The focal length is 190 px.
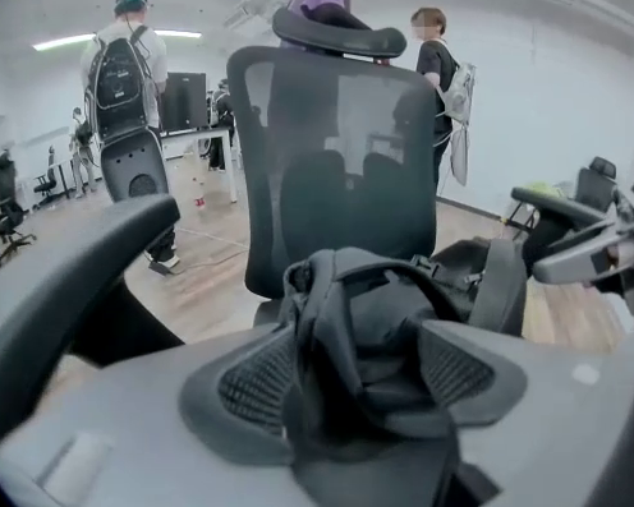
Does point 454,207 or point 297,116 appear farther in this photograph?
point 454,207

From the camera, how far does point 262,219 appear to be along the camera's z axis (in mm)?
362

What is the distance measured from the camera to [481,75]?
1150 millimetres

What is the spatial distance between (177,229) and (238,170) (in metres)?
1.877

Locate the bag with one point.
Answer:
(363, 299)

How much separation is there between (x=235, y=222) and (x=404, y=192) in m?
1.570

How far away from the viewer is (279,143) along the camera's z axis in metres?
0.345

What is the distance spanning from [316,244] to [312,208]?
0.248ft

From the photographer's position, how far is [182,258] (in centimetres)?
126.8

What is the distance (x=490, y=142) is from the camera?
148.0 centimetres

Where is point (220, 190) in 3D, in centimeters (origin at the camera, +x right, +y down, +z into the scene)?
(-126.4, -77.1, 234.0)

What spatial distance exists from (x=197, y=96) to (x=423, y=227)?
2074mm

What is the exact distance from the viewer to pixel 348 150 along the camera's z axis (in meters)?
0.372

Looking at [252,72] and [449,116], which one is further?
[449,116]

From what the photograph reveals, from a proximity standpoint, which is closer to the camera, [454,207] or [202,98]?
[202,98]

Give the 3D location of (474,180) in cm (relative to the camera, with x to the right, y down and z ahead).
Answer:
(196.6, -88.6, 181.2)

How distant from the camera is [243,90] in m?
0.307

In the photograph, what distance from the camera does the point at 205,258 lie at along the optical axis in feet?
4.188
